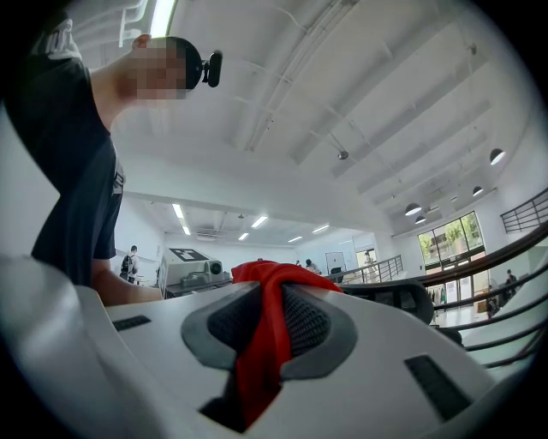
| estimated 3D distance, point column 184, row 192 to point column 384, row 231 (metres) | 6.62 |
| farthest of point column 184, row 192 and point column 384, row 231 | point column 384, row 231 |
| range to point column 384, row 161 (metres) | 2.85 |
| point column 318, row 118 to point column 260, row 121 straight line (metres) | 1.10 |
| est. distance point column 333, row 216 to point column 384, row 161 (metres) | 2.29 |
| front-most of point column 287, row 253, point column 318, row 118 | point column 318, row 118 |
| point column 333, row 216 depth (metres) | 3.19 |
